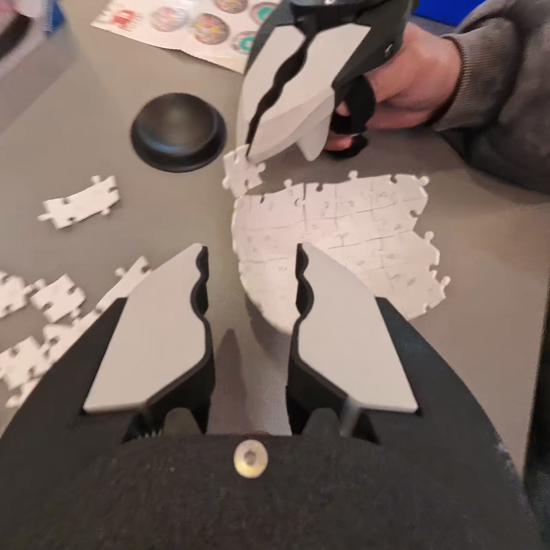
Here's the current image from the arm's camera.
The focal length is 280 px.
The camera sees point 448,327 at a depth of 24 centimetres.
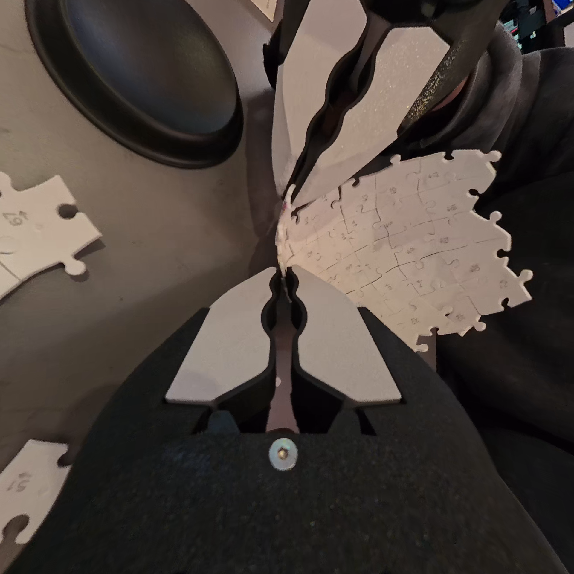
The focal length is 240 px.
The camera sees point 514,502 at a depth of 18 centimetres.
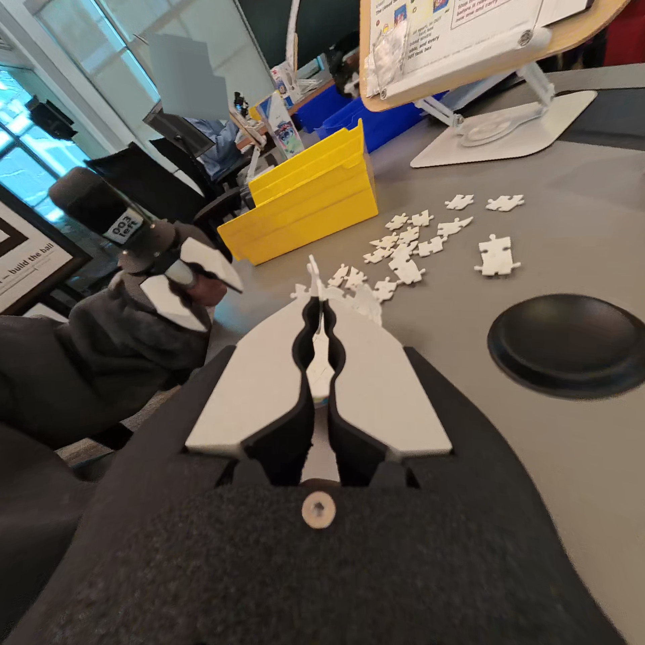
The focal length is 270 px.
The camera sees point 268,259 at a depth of 54 centimetres.
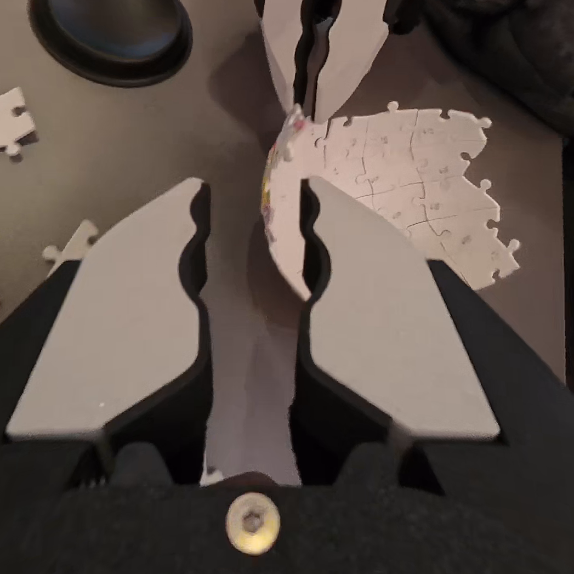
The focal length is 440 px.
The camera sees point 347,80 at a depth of 20 centimetres.
